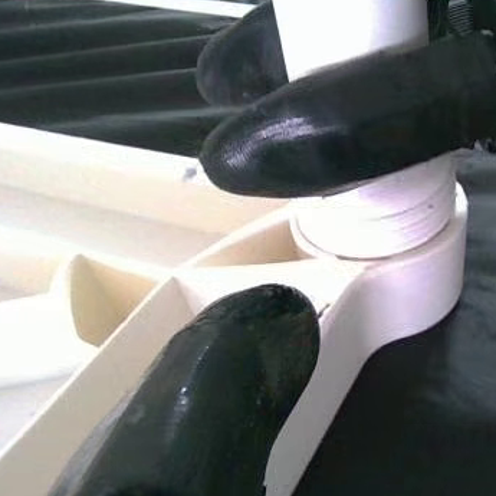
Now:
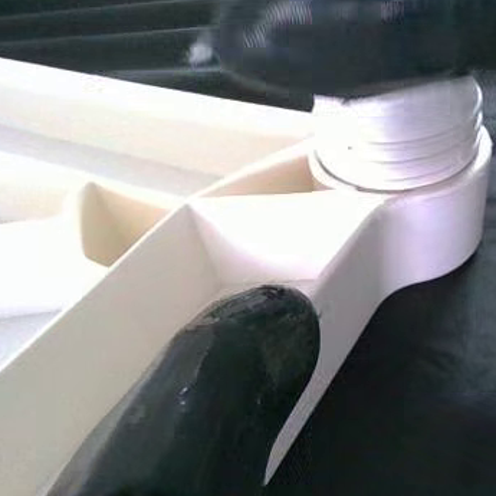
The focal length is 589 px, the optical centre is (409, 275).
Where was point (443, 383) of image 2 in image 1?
[425, 430]
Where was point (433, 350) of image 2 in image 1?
[415, 396]
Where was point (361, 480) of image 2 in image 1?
out of view
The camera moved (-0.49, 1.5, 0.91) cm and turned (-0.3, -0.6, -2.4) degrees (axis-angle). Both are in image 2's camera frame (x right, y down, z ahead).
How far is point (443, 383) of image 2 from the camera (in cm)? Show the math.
In image 1: (425, 430)
Lens distortion: small
Corrected for the turn = (425, 430) rotated by (0.3, 0.6, 2.4) degrees = (425, 427)
Shift in y = 427 - 383 = 44 px
Pixels from centre = 427 - 275 = 152 px
Depth = (focal length * move down - pixels from centre * move ahead) / shift = (589 * 1.5 - 152 * 0.91) / 44 = (883.5 - 138.32) / 44 = 745.18 / 44 = 16.9 cm
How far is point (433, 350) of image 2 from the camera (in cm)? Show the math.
In image 1: (415, 396)
Lens distortion: small
Corrected for the turn = (415, 396) rotated by (0.3, 0.6, 2.4) degrees = (416, 393)
Shift in y = 393 - 350 = 43 px
Pixels from centre = 393 - 275 = 118 px
Depth = (focal length * move down - pixels from centre * move ahead) / shift = (589 * 1.5 - 118 * 0.91) / 43 = (883.5 - 107.38) / 43 = 776.12 / 43 = 18.0 cm
